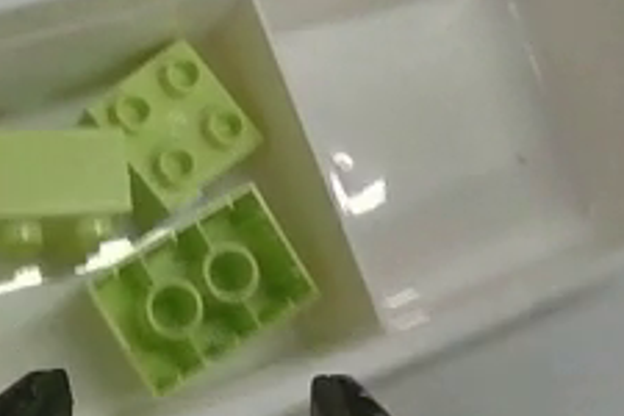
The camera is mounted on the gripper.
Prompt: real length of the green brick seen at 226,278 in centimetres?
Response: 4.5 cm or so.

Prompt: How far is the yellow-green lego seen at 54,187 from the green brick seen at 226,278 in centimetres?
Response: roughly 4.6 cm

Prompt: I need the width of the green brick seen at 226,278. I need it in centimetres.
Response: Something like 3.0 cm.

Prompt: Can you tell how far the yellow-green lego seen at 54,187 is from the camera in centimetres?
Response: Around 23.0 cm.

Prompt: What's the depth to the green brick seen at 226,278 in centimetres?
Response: 25.2 cm from the camera.

